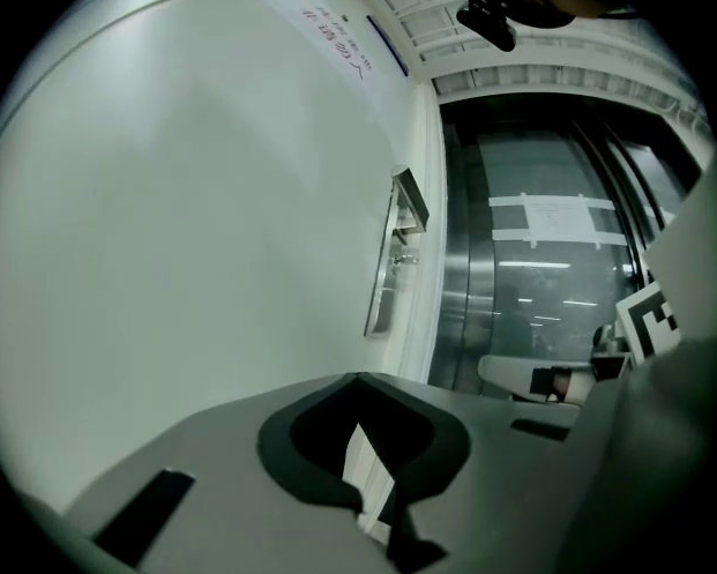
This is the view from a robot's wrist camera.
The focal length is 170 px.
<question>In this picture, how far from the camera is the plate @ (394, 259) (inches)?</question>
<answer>Estimated at 11.8 in.</answer>
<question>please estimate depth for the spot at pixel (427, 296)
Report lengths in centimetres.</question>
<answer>36.3 cm, roughly.</answer>
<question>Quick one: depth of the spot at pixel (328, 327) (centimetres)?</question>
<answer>Somewhere near 19.7 cm.</answer>
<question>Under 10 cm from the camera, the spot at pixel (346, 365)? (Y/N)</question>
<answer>N</answer>
